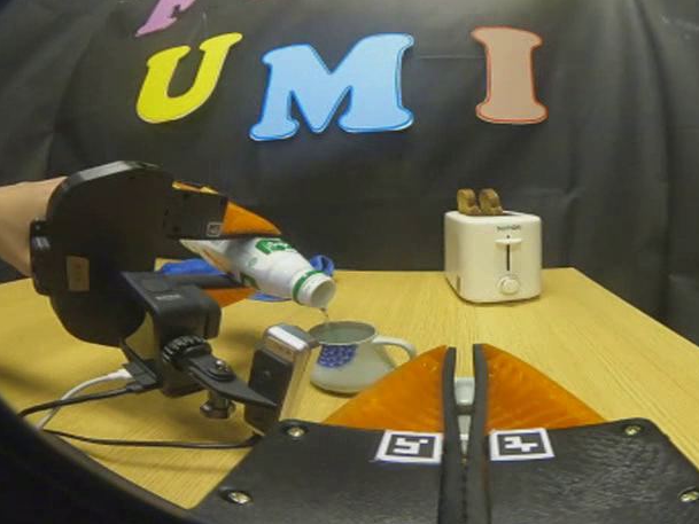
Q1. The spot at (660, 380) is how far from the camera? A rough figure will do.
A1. Its depth is about 210mm.

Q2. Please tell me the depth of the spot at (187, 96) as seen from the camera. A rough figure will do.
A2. 772mm.

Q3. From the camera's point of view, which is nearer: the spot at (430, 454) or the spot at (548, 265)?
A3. The spot at (430, 454), it seems.

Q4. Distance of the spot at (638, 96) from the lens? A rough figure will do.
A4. I'd say 460mm.

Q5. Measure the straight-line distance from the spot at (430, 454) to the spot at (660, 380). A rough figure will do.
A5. roughly 321mm

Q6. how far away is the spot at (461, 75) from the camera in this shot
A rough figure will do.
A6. 603mm, roughly.

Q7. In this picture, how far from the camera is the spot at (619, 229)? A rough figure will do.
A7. About 572mm from the camera.

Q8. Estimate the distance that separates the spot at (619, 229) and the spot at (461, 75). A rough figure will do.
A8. Straight line: 518mm.

